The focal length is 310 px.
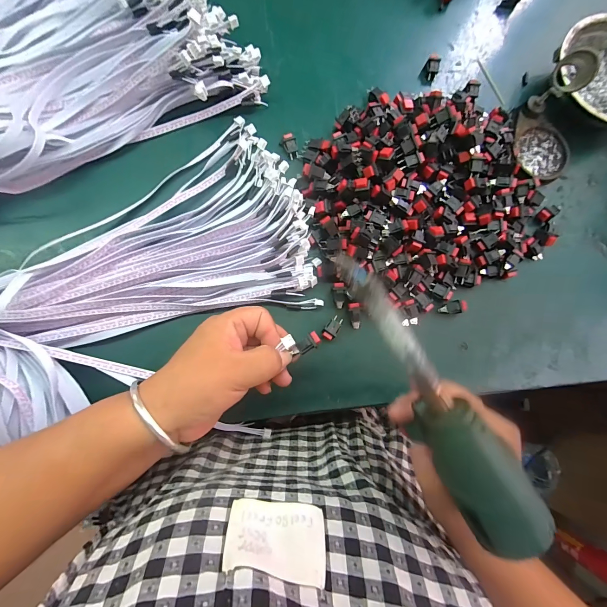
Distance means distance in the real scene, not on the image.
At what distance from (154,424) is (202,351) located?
2.08 inches

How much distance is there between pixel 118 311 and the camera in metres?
0.28

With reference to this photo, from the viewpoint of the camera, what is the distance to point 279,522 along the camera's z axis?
0.19 m

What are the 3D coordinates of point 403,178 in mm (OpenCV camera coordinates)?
(101, -126, 313)

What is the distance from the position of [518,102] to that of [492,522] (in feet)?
1.40

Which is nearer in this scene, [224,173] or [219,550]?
[219,550]

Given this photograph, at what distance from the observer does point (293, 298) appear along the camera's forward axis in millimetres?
311

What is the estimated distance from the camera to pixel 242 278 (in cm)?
29.3

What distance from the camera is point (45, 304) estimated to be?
0.861 feet

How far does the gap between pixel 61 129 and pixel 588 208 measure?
1.804 ft

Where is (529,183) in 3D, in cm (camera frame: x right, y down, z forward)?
(23.7, -12.6, 32.6)

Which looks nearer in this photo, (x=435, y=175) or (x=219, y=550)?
(x=219, y=550)

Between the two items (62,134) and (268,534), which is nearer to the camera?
(268,534)

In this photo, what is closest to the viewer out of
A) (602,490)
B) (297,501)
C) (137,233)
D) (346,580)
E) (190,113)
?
(346,580)

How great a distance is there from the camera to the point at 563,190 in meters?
0.35

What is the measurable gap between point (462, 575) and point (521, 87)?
1.575 feet

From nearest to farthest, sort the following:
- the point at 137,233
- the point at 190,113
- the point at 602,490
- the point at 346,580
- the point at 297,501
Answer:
the point at 346,580 < the point at 297,501 < the point at 137,233 < the point at 190,113 < the point at 602,490

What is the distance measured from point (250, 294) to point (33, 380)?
0.19m

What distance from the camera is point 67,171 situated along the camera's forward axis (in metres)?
0.31

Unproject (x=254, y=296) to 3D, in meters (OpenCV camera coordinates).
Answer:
(-0.047, -0.006, 0.297)

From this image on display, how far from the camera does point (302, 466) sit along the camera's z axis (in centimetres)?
27.0

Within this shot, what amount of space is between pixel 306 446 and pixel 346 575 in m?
0.13

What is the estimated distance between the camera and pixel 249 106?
328 mm
